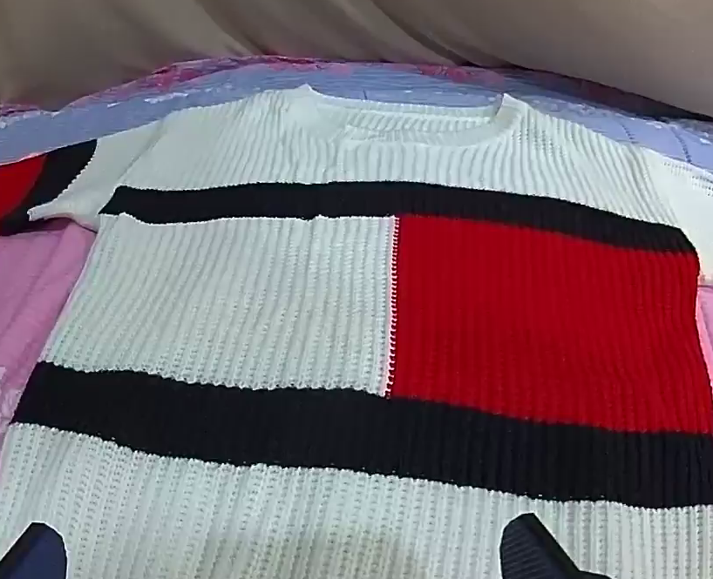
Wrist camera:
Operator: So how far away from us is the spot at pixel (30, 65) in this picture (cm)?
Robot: 62 cm
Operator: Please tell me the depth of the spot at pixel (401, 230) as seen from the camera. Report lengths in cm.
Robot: 37 cm
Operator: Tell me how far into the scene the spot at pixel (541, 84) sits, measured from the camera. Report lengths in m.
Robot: 0.61 m
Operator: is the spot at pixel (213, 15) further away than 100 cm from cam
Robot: no
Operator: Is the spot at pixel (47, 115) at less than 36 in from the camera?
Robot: yes
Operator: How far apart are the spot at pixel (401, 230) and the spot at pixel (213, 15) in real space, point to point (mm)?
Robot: 459 mm
